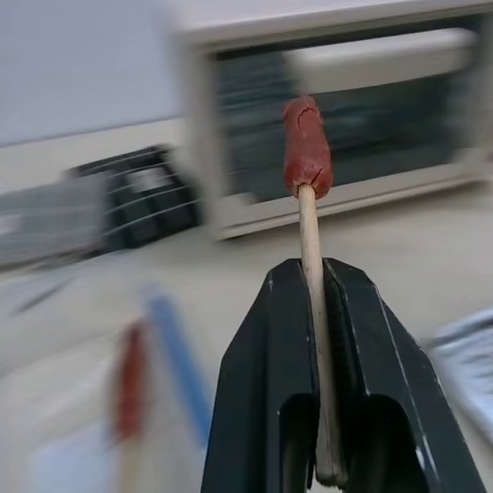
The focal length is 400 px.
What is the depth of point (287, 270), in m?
0.08
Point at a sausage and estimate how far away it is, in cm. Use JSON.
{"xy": [308, 164], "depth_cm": 12.8}
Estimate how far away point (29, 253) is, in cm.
39.3
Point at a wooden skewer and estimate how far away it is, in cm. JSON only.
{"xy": [331, 469], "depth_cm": 6.6}
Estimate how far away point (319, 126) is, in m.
0.15
